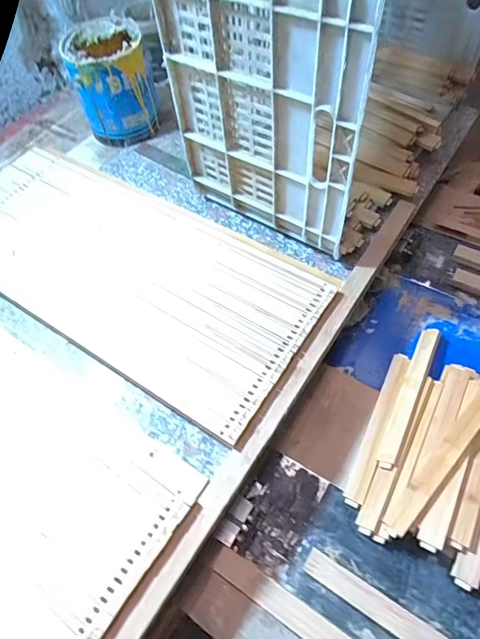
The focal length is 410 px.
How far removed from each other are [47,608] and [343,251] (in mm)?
599

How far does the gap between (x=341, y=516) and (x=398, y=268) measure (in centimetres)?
45.5

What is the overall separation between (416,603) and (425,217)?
26.55 inches

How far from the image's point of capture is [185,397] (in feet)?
1.795

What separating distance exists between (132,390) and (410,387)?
422 mm

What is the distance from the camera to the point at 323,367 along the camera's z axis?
27.39 inches

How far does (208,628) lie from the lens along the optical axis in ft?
1.638

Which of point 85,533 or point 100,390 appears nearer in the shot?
point 85,533

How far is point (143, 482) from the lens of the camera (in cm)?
49.3

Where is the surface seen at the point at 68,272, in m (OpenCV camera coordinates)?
(-0.282, -0.078, 0.680)

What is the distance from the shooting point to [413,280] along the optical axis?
76.7 cm

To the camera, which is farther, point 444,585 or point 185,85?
point 185,85

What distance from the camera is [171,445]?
0.539 meters

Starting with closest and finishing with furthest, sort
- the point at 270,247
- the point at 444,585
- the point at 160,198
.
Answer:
the point at 444,585 → the point at 270,247 → the point at 160,198

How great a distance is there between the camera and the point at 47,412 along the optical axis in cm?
57.2

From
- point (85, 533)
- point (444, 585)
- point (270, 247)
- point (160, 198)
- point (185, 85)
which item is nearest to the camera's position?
point (85, 533)

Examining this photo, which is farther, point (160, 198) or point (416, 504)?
point (160, 198)

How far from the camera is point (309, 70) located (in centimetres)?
44.8

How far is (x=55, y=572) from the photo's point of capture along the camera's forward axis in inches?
17.75

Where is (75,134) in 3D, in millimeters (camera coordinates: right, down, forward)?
(-355, -401, 894)

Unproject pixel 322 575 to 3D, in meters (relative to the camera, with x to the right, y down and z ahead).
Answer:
(0.104, 0.326, 0.525)

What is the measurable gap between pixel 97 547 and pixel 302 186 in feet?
1.724

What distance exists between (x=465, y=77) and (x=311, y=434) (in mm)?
818
